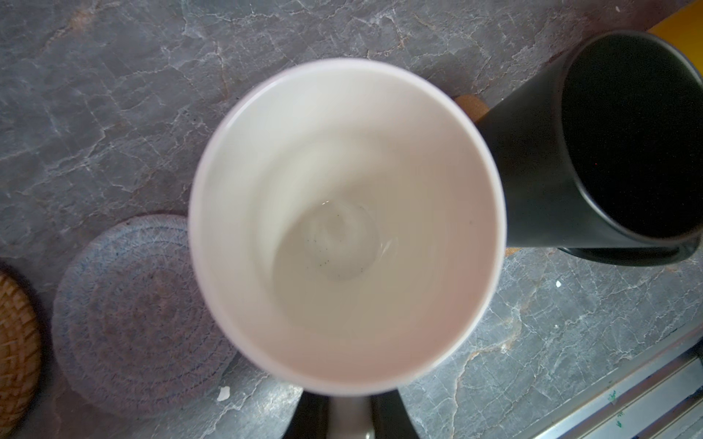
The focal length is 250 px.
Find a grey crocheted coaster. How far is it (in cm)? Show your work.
Location: (133, 319)
Opposite edges: (101, 235), (167, 409)
Apparent size = √((167 - 101)² + (409 - 235)²) = 186 px
Real size ≈ 10.3 cm
Depth = focal length · real size / apparent size = 250 · 10.3 / 186 = 13.8 cm
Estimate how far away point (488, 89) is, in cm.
20.8
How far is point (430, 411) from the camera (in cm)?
17.2
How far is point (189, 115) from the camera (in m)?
0.168
